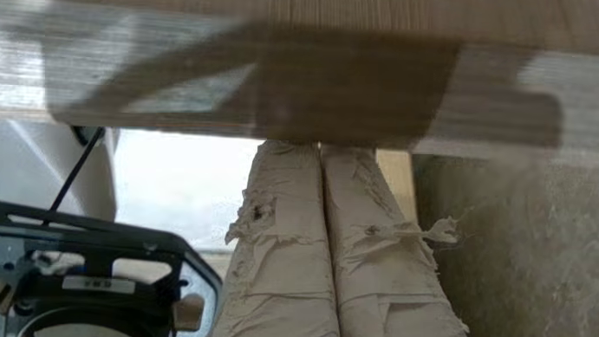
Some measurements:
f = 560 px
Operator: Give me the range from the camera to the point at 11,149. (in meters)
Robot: approximately 0.505 meters
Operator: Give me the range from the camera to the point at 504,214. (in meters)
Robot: approximately 0.646 meters
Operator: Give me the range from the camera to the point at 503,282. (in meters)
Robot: approximately 0.624 meters
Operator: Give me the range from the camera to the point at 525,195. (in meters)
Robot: approximately 0.612 meters
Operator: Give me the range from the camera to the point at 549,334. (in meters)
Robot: approximately 0.537 meters
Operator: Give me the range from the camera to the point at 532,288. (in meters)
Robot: approximately 0.571 meters
